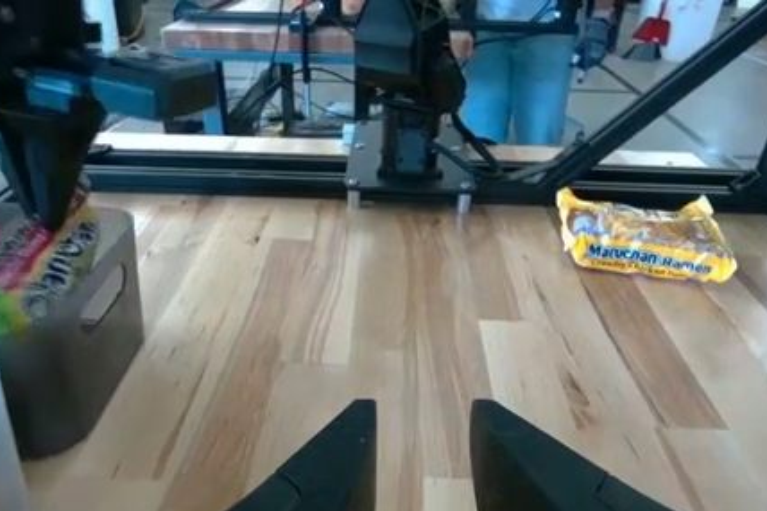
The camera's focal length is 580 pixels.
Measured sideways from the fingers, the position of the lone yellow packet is 20 cm right.
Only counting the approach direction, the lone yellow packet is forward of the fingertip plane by 35 cm.
